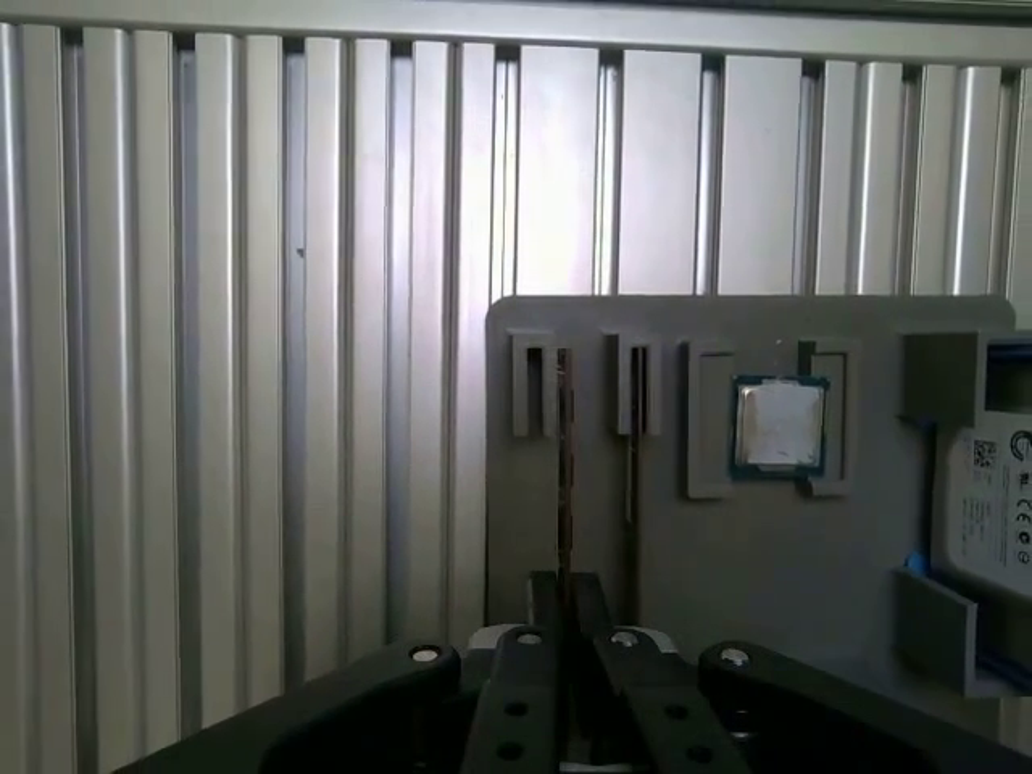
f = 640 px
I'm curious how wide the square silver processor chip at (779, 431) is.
0.032 m
